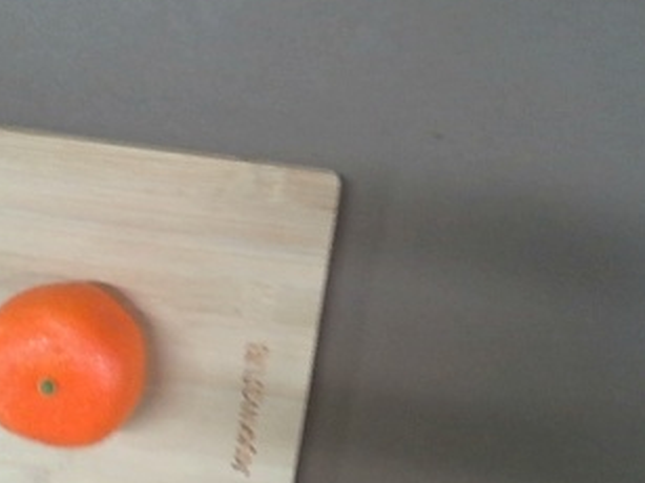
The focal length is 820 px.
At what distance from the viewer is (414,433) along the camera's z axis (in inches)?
16.16

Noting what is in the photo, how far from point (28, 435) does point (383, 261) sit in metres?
0.182

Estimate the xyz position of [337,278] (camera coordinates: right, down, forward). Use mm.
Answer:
(6, 18, 394)

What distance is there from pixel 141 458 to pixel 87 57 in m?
0.195

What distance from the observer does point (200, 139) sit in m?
0.380

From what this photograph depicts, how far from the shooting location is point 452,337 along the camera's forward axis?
1.316 feet

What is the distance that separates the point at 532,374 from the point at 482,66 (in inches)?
5.84

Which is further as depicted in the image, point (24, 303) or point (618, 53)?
point (618, 53)

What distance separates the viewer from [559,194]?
15.35 inches

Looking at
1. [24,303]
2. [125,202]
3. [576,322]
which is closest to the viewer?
[24,303]

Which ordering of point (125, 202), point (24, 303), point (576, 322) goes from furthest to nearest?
1. point (576, 322)
2. point (125, 202)
3. point (24, 303)

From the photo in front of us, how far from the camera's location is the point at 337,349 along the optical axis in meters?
0.401

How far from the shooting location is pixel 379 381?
404 millimetres

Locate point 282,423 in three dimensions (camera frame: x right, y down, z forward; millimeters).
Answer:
(-20, 90, 395)

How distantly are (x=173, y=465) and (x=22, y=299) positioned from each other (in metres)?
0.118

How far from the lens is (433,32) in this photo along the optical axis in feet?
1.230

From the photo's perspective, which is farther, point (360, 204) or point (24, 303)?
point (360, 204)

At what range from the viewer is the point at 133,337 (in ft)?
1.175

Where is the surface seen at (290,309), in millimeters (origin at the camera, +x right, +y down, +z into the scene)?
(-15, 33, 384)

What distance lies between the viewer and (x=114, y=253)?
0.378 meters

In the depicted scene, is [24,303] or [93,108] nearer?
[24,303]

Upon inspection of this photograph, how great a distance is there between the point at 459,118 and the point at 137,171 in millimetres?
146

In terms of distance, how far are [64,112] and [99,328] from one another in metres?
0.106
